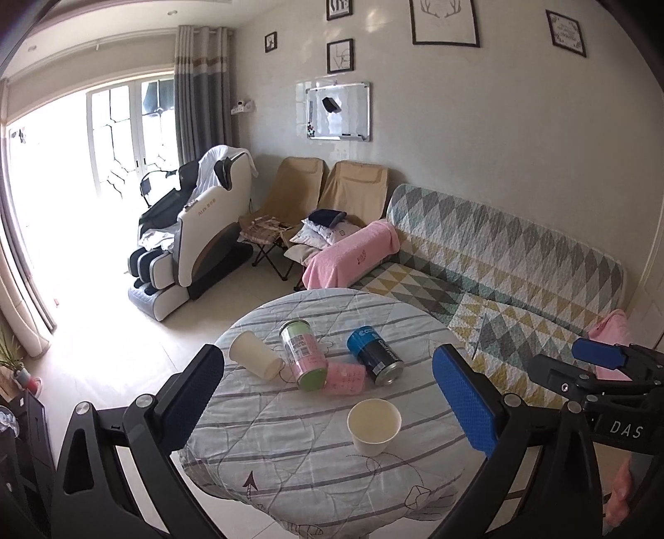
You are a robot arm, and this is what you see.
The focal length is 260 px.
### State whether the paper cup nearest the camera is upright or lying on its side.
It is standing upright.

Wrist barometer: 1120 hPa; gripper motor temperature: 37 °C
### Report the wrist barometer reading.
The wrist barometer reads 1120 hPa.

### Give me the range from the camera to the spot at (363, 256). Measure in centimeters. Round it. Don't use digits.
One hundred twenty-six centimetres.

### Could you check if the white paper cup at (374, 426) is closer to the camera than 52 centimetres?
Yes.

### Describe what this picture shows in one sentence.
A gripper reaches toward a round, cloth-covered table holding cups and cans in a bright living room with a patterned sofa, folding chairs and a massage chair.

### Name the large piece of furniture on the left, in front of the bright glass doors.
A white and black massage chair

